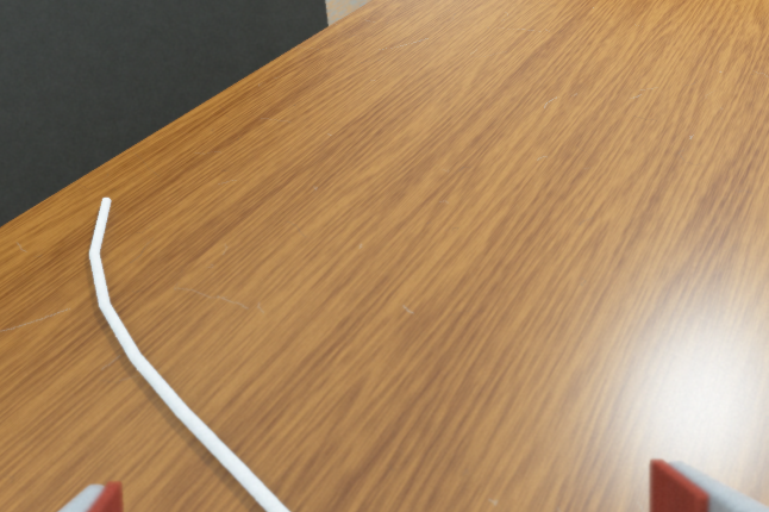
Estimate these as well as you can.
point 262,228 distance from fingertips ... 18 cm
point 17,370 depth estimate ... 23 cm
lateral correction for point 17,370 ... left: 11 cm
